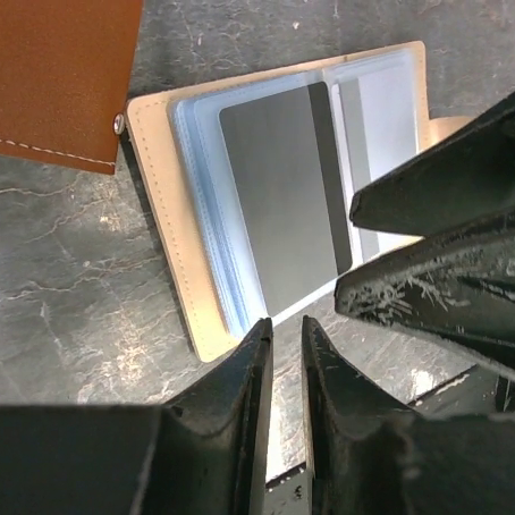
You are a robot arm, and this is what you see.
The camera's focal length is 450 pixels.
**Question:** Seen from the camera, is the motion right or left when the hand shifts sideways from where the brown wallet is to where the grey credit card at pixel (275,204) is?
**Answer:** right

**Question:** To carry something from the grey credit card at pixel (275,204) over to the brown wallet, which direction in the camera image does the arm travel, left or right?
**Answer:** left

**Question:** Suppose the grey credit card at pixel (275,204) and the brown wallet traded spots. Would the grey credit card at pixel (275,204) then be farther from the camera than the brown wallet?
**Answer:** no

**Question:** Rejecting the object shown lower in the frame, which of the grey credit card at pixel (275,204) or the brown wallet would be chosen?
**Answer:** the brown wallet

